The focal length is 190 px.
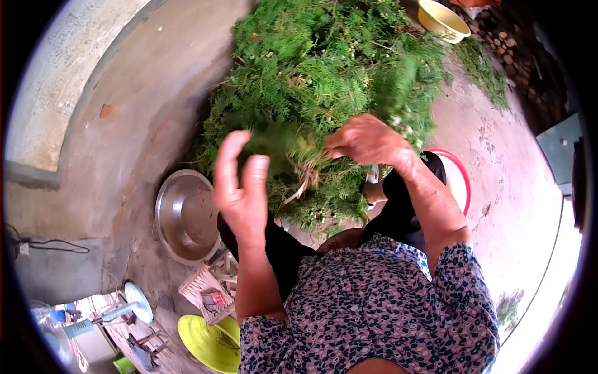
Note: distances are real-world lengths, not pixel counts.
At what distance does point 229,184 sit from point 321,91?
1.660 ft

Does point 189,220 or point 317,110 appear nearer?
point 317,110

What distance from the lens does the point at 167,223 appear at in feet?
2.996

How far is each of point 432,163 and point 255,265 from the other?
432 mm

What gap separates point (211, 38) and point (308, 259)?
0.971m

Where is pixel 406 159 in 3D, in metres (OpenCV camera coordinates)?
(0.153, -0.037, 0.230)

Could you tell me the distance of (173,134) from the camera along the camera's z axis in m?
0.845

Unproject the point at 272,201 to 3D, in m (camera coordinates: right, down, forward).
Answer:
(-0.078, 0.053, 0.658)

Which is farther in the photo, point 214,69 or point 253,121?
point 214,69

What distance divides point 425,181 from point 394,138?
82 millimetres

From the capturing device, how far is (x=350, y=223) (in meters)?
0.803

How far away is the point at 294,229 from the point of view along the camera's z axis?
85.6 centimetres

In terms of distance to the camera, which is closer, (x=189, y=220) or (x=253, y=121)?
(x=253, y=121)

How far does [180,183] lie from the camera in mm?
943

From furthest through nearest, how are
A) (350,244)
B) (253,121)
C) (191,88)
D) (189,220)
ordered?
(189,220) → (191,88) → (253,121) → (350,244)

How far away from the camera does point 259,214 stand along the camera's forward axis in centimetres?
23.3

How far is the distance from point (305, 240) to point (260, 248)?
620mm

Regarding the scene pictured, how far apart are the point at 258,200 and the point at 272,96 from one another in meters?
0.386

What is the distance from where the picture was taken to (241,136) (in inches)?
9.09

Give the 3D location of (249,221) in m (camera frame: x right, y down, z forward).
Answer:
(-0.055, 0.043, 0.226)

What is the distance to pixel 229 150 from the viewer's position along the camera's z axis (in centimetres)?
21.5

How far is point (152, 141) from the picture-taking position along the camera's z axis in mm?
760

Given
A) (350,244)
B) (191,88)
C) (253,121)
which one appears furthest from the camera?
(191,88)
